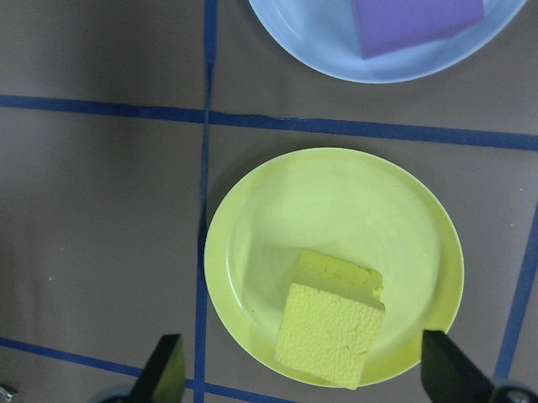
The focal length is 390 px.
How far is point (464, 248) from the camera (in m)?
0.291
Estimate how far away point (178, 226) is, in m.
0.332
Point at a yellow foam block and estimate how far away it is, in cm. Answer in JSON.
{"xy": [329, 329], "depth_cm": 26.1}
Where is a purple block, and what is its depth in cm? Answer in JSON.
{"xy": [391, 24], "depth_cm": 25.3}
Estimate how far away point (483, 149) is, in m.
0.272
